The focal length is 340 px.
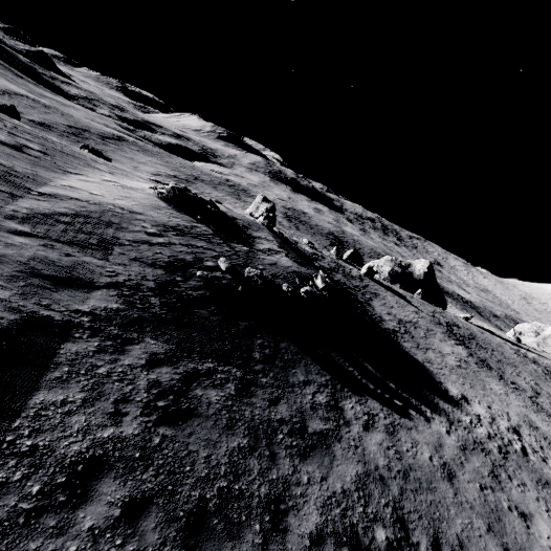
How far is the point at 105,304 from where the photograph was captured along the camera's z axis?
10493mm

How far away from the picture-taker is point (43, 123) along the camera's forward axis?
2224 inches

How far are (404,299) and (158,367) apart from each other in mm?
34920

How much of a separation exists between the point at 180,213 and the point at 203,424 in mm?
15304

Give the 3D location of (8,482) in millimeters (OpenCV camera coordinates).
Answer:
(-4008, 3112, 4946)

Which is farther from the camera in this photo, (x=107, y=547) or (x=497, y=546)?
(x=497, y=546)

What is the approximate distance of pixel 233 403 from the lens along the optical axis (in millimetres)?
9716

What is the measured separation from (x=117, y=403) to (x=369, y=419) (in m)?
9.74

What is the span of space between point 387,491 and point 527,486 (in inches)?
356

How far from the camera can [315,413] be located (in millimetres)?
11752

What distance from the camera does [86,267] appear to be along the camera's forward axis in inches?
460

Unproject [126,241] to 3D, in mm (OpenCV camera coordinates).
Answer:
(-6590, -1484, 14760)

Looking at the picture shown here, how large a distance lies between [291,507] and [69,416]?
5.30 metres

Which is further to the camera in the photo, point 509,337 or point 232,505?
point 509,337

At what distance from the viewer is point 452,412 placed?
17769mm

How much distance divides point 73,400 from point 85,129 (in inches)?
3017

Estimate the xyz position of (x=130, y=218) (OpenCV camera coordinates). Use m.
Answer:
(-7.24, -2.83, 16.71)

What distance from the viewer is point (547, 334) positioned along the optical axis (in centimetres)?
7543

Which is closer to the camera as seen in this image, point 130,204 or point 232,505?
point 232,505

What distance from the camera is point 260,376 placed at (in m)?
12.0

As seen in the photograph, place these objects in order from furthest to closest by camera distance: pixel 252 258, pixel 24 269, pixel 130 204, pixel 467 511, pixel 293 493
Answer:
1. pixel 252 258
2. pixel 130 204
3. pixel 467 511
4. pixel 24 269
5. pixel 293 493

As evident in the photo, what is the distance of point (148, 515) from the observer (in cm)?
570

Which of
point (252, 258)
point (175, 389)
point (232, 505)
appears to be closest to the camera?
point (232, 505)
